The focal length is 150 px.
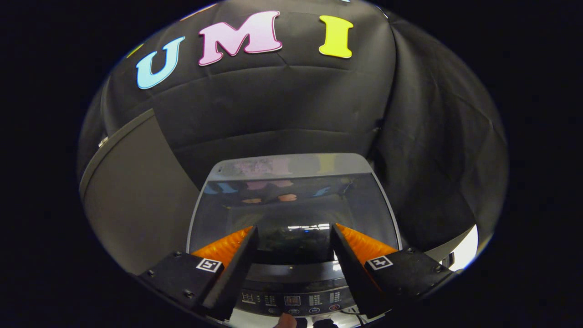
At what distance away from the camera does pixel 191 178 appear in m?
0.82

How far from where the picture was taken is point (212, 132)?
642 millimetres

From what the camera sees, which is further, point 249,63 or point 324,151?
point 324,151

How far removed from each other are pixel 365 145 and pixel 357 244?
0.86m

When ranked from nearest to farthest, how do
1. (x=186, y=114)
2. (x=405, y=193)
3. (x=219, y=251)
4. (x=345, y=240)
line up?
(x=219, y=251), (x=345, y=240), (x=186, y=114), (x=405, y=193)

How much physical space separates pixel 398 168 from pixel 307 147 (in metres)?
0.53

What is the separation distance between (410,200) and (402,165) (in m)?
0.22

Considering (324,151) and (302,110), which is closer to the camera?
(302,110)

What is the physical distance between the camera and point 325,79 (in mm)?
542

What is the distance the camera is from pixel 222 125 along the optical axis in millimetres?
632

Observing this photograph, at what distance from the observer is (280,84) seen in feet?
1.78

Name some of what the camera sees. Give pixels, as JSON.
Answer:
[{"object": "washing machine", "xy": [294, 273]}]

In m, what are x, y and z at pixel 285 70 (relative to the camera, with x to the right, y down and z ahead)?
(-0.037, -0.483, 0.498)

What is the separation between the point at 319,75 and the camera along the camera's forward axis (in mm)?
528

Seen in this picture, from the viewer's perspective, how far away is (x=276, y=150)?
0.78 m

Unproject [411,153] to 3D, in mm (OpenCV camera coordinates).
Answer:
(584, -94, 573)

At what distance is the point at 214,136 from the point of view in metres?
0.66

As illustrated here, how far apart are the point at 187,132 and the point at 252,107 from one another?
376 mm
